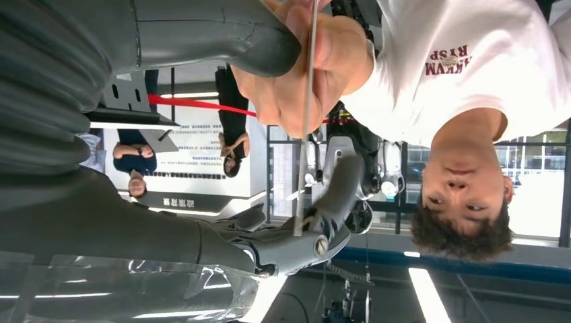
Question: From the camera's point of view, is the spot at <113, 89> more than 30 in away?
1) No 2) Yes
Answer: 2

